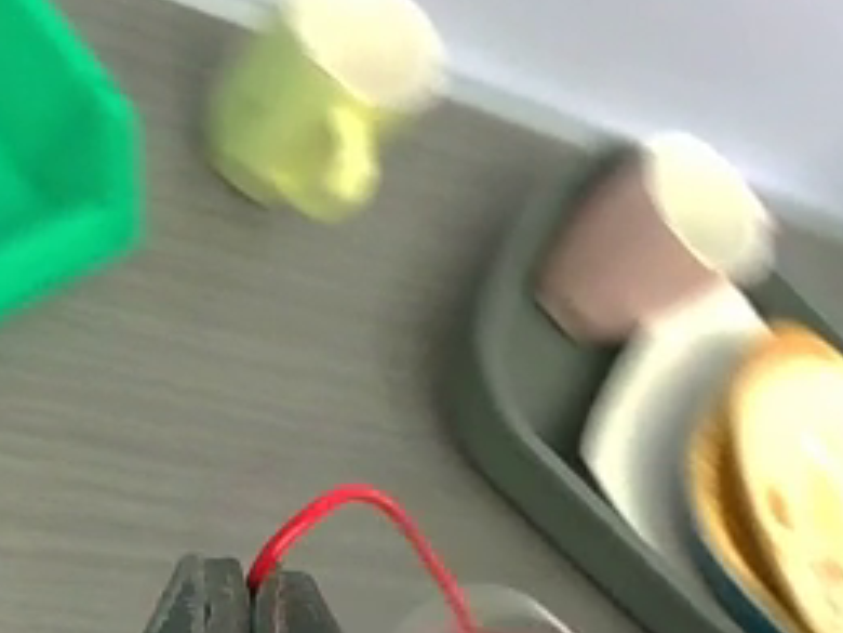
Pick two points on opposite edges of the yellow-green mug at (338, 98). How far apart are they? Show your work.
Physical span ~ 8.0 cm
Edges: (247, 45), (390, 129)
Span in the image = sqrt((390 - 247)**2 + (129 - 45)**2) = 166 px
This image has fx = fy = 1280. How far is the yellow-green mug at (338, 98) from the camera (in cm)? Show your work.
Distance = focal length * physical span / span in the image = 1280 * 8.0 / 166 = 61.7 cm
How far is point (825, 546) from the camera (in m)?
0.679
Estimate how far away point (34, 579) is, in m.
0.533
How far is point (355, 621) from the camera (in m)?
0.605
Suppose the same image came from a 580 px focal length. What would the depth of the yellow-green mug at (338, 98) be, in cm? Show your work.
Distance = focal length * physical span / span in the image = 580 * 8.0 / 166 = 28.0 cm
